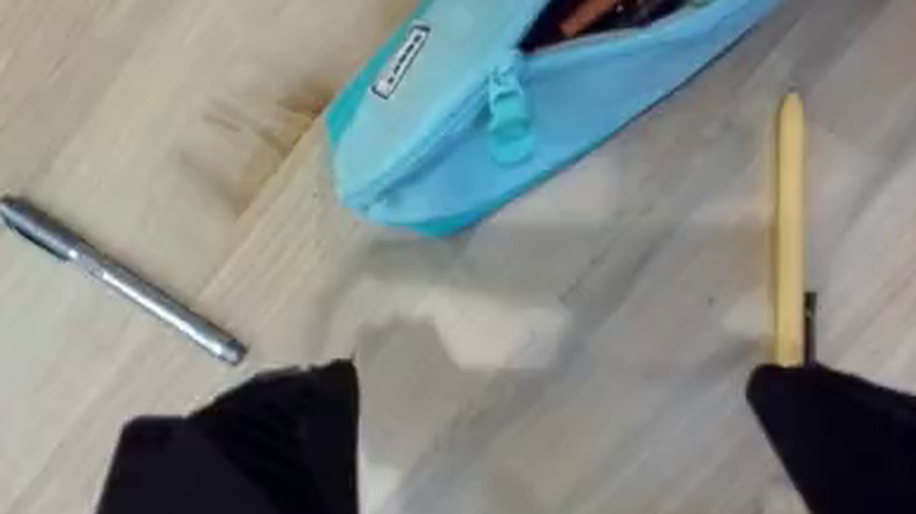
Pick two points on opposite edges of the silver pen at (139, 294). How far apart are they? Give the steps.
Physical size ≈ 14.1 cm
Edges: (1, 203), (239, 360)
Apparent size = √((239 - 1)² + (360 - 203)²) = 285 px
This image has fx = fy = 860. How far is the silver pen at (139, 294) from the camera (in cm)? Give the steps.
Distance = focal length × physical size / apparent size = 860 × 14.1 / 285 = 42.5 cm
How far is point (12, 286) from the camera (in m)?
0.427
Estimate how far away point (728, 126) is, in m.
0.366
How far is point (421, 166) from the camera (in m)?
0.329
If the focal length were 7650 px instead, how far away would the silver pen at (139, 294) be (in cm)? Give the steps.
Distance = focal length × physical size / apparent size = 7650 × 14.1 / 285 = 378.5 cm
